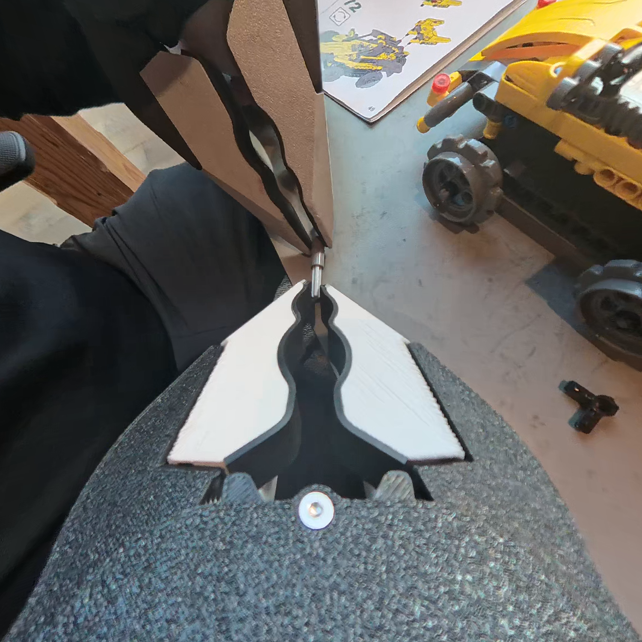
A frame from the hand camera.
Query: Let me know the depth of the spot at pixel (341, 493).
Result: ~13.5 cm.
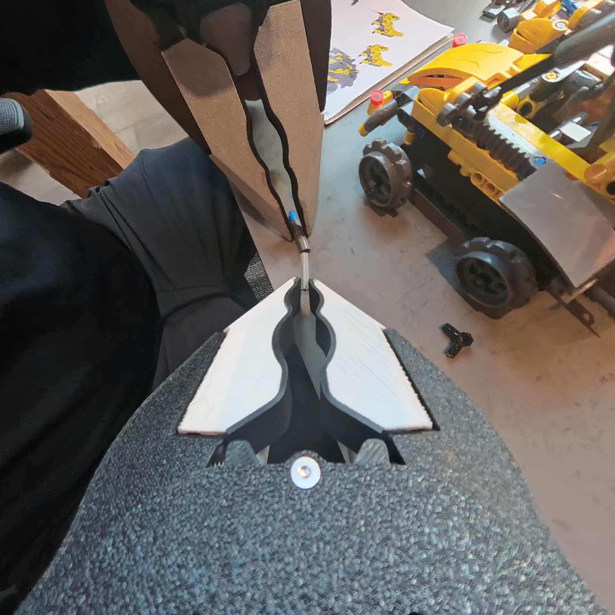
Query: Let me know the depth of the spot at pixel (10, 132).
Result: ~29.5 cm.
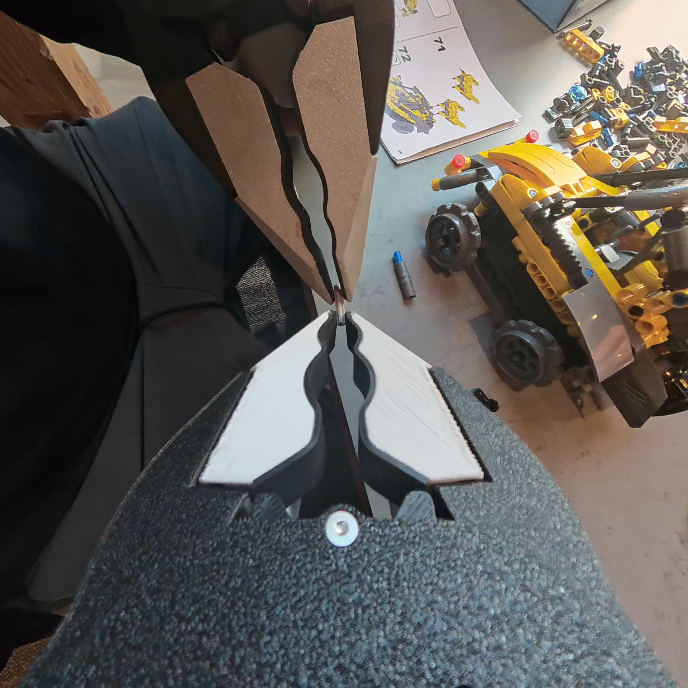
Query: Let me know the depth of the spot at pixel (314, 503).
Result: ~15.5 cm.
